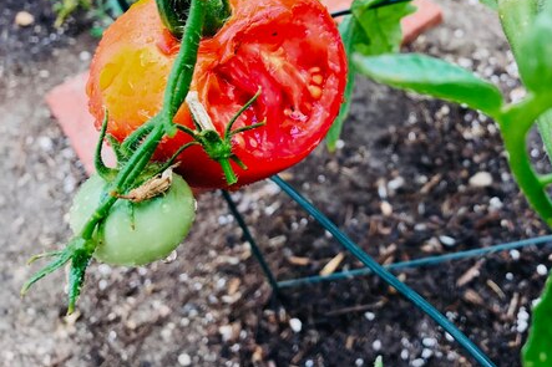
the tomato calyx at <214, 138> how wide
Around 2.7 centimeters
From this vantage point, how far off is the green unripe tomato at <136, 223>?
Around 34.4 centimeters
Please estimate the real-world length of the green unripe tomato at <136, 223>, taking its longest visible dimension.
Around 3.4 centimeters
